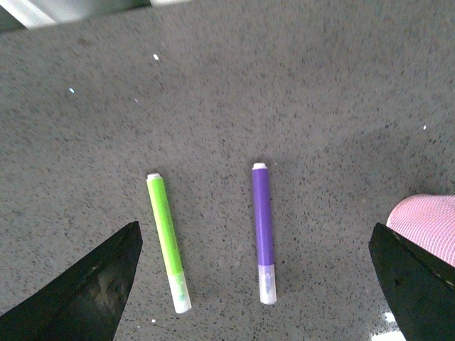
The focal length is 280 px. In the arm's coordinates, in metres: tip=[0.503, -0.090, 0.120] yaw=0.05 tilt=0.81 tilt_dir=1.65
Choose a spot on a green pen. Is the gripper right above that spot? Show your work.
Green pen: at (155, 182)
Going straight down, the gripper lands at: (238, 249)
Error right in the image ≈ -0.080 m
Error up in the image ≈ 0.059 m
Image right, in the arm's axes = (cos(yaw), sin(yaw)) = (cos(0.05), sin(0.05)) = (0.999, 0.050)
Image up, in the arm's axes = (-sin(yaw), cos(yaw)) = (-0.050, 0.999)
Move = error right · image right + error up · image up = -0.080 · (0.999, 0.050) + 0.059 · (-0.050, 0.999) = (-0.083, 0.055) m
Goal = tip + move = (0.503, -0.090) + (-0.083, 0.055) = (0.420, -0.035) m
Length of the move = √((-0.083)² + 0.055²) = 0.100 m
Lined up (within 0.02 m)? 0.100 ≥ 0.02, so no
